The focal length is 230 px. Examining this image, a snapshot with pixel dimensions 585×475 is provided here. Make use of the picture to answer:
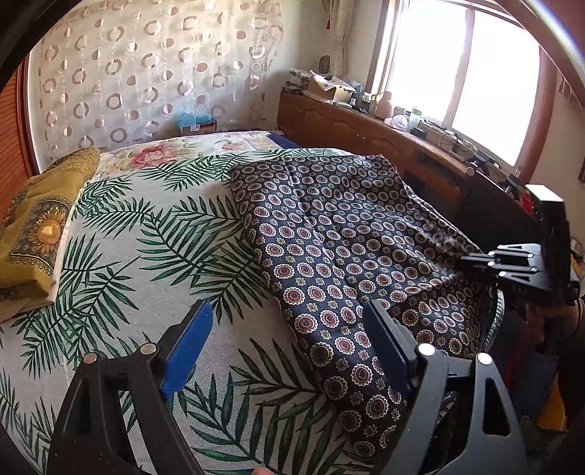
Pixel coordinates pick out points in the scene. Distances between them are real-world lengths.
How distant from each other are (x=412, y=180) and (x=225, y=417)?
1.386 metres

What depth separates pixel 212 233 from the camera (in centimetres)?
21.8

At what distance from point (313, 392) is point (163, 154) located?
1.158 metres

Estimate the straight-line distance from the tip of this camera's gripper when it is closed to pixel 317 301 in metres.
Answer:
0.041

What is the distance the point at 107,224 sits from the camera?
0.201 metres

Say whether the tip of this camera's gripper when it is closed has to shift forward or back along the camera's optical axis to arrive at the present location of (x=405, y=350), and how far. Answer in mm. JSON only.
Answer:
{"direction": "back", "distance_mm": 61}

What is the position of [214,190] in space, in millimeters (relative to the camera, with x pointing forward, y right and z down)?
(277, -94, -72)

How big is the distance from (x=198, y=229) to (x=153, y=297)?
0.287ft

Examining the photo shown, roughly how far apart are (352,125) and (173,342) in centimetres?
158.5

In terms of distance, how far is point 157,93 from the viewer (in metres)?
1.250

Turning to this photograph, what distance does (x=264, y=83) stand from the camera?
1637mm

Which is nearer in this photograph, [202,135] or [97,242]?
[97,242]

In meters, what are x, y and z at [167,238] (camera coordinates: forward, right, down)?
(0.204, -0.120, -0.007)

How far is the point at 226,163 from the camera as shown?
336 mm

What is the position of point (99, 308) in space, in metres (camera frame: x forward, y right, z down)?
(0.133, -0.155, 0.052)

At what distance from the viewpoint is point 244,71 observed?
147.5 cm

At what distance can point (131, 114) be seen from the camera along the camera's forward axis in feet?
4.042

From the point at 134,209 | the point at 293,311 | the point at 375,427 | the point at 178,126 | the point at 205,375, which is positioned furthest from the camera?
the point at 178,126

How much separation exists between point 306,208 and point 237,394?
0.202 m

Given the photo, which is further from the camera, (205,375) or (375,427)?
(205,375)

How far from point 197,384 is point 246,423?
4.1 cm

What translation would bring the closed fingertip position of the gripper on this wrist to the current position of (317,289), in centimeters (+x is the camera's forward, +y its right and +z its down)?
(4.3, 2.4, -0.1)

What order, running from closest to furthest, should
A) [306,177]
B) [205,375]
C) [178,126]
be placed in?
[205,375]
[306,177]
[178,126]

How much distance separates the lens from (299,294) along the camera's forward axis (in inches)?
6.51

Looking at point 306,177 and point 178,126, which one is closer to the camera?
point 306,177

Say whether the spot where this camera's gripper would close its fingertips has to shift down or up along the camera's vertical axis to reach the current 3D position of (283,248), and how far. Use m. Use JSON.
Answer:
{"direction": "up", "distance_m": 0.032}

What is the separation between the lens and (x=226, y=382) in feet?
0.403
